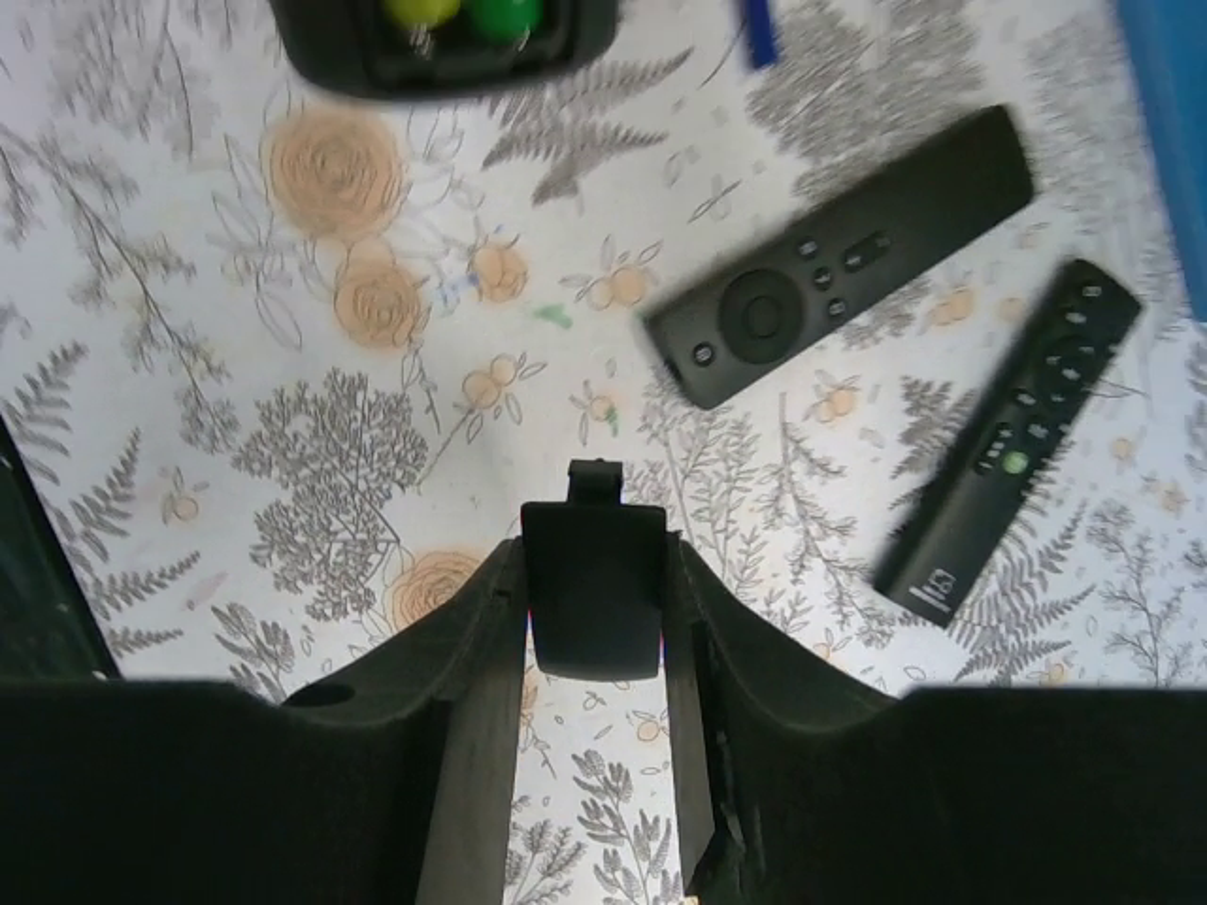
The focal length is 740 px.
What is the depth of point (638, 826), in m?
0.304
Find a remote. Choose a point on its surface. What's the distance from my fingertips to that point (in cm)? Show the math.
Where the fingertips would meet: pixel (597, 556), depth ≈ 14.9 cm
Remote: pixel (864, 244), depth ≈ 25.4 cm
Ahead = object depth − fingertip depth = 25.4 − 14.9 = 10.5 cm
Right of the fingertips ≈ 9.1 cm
Down from the fingertips ≈ -9.4 cm
Total distance = √(ahead² + right² + down²) = √(10.5² + 9.1² + (-9.4)²) = 16.8 cm
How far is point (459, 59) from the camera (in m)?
0.095
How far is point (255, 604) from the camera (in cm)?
24.8
